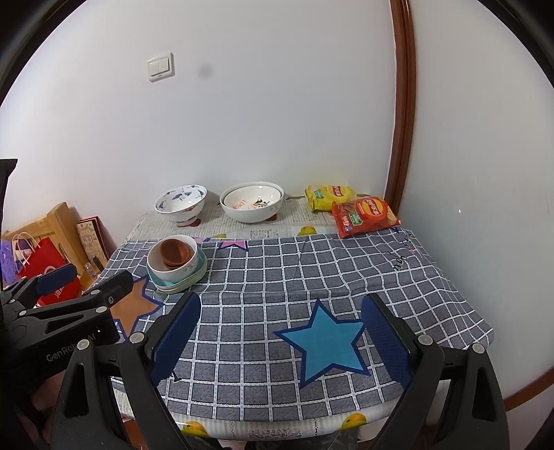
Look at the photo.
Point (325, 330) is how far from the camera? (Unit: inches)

14.0

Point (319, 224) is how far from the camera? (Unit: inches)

24.4

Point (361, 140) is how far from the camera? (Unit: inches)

26.4

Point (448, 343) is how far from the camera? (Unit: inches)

10.9

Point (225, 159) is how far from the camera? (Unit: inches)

26.5

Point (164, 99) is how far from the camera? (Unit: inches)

20.1

